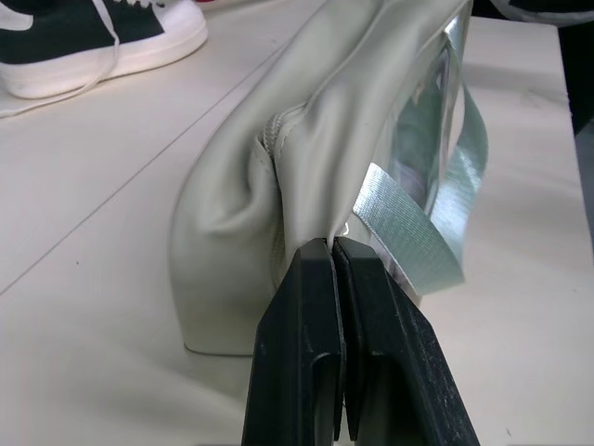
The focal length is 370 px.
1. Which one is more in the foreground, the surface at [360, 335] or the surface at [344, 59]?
The surface at [360, 335], it seems.
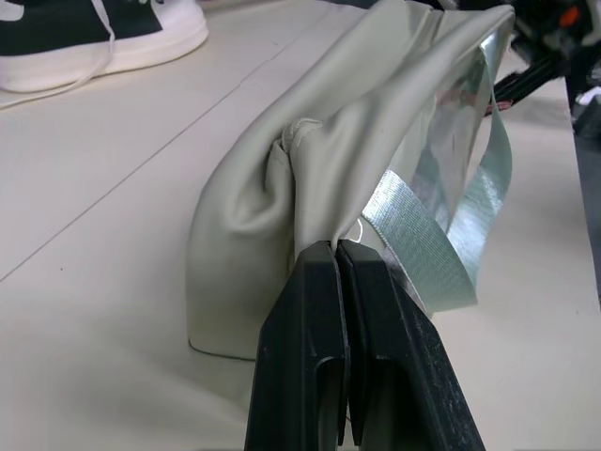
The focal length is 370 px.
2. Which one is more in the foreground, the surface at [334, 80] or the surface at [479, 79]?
The surface at [334, 80], it seems.
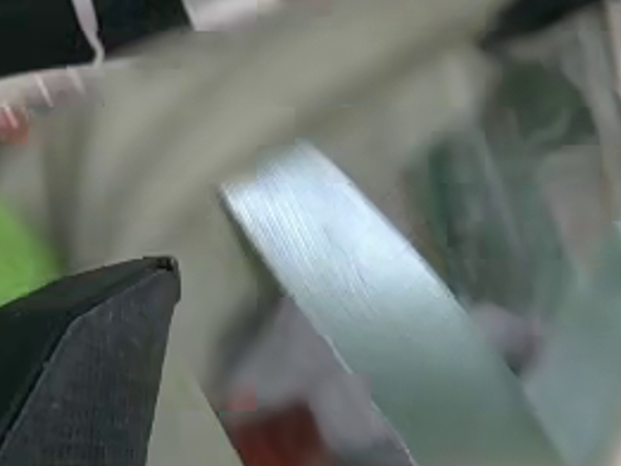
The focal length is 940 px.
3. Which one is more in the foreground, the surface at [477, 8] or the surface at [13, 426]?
The surface at [13, 426], it seems.
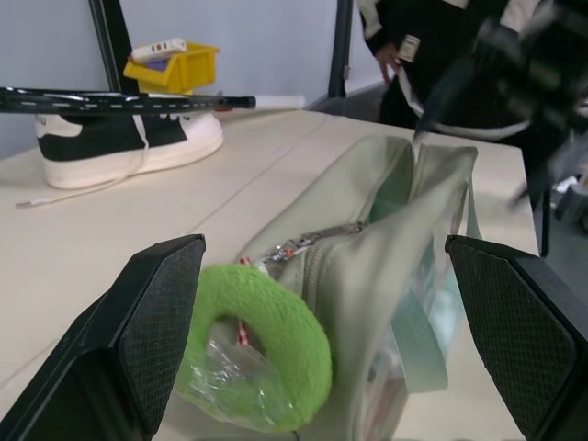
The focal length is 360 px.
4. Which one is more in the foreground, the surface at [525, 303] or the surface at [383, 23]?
The surface at [525, 303], it seems.
